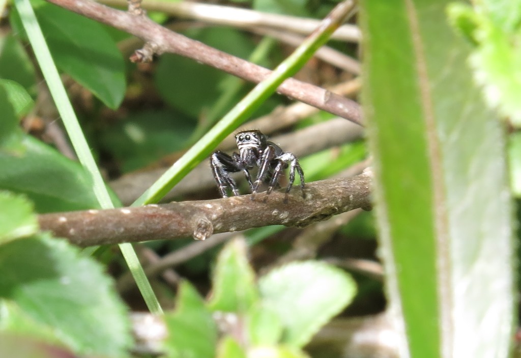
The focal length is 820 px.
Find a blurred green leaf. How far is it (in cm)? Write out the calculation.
Position in the image: (198, 76)
Edge pixels: (169, 103), (239, 31)
Apparent size = sqrt((239 - 169)^2 + (103 - 31)^2) = 100 px
Actual size: about 1.1 cm
Depth = focal length * actual size / apparent size = 820 * 1.1 / 100 = 9.0 cm
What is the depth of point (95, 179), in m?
0.051
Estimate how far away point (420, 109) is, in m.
0.039
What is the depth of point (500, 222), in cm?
3.9
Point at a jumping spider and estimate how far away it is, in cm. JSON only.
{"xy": [252, 159], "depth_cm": 7.4}
